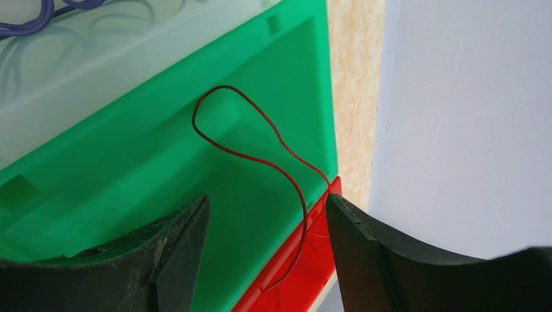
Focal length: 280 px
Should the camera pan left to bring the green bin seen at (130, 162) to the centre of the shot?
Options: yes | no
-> yes
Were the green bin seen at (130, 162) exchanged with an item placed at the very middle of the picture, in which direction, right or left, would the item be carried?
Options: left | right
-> left
